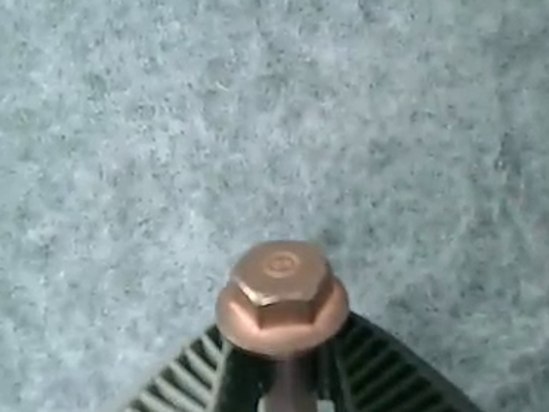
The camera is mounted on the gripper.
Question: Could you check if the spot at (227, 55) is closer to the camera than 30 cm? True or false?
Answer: True.

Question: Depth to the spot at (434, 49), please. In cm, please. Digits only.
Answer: 16.3

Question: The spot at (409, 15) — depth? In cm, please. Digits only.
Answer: 16.6

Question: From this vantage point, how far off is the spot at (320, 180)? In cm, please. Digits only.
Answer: 16.1

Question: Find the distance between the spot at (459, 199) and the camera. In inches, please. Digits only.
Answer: 6.1

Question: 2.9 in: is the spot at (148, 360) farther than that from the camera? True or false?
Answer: True.

